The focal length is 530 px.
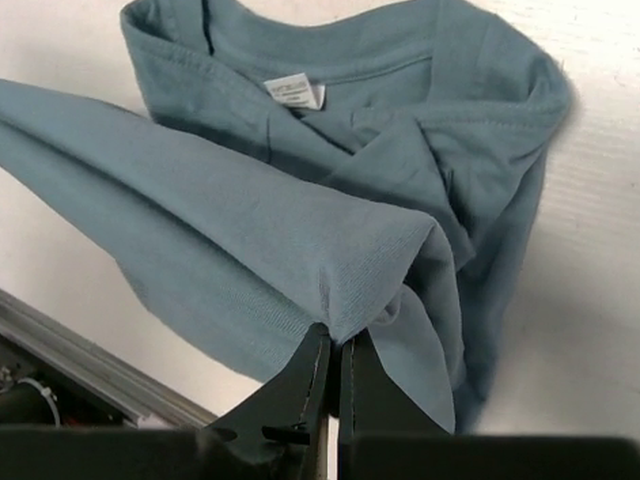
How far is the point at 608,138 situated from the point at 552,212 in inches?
1.53

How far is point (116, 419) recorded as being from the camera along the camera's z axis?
19.71 inches

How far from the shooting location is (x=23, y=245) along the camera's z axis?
1.689ft

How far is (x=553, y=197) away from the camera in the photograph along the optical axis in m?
0.232

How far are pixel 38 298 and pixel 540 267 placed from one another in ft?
1.545

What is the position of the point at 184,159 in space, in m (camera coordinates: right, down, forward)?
(-0.052, -0.030, 0.212)

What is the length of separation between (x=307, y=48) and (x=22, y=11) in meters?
0.259

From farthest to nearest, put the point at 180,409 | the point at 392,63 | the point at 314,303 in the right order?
the point at 180,409, the point at 392,63, the point at 314,303

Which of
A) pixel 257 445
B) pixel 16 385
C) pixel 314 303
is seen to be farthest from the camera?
pixel 16 385

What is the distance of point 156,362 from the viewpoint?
1.452ft

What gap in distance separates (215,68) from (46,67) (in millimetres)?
186

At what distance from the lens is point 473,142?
0.226 metres

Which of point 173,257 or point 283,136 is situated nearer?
point 173,257

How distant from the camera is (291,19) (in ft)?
0.945

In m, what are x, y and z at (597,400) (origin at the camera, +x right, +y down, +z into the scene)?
(0.134, 0.077, 0.242)

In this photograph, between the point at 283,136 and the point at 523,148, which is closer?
the point at 523,148

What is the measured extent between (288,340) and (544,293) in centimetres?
14.1

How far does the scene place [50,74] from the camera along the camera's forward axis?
1.373 ft

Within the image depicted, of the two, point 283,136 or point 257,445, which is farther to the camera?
point 283,136

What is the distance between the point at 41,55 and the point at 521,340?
0.394 metres

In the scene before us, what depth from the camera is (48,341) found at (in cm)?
53.8

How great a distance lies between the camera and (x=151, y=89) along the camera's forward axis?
0.330 meters

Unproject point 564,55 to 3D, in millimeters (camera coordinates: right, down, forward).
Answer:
(101, -76, 217)
